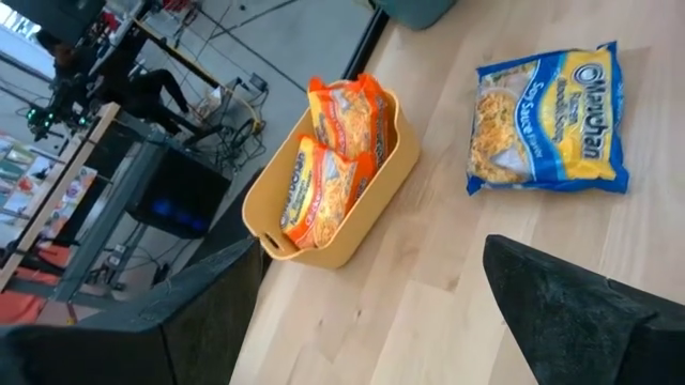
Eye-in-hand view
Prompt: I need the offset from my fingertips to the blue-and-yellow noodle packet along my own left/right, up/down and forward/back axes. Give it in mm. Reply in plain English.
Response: 150 millimetres right, 4 millimetres up and 178 millimetres forward in the hand's frame.

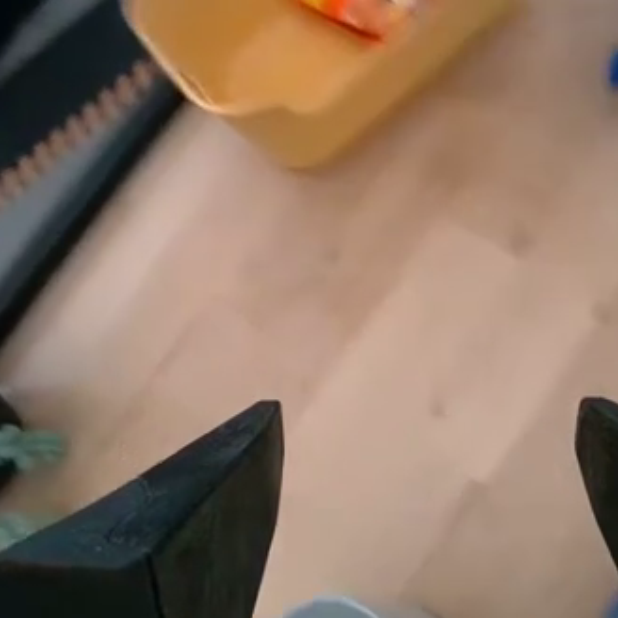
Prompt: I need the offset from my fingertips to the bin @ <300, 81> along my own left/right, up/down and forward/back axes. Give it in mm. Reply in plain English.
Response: 58 millimetres left, 69 millimetres up and 300 millimetres forward in the hand's frame.

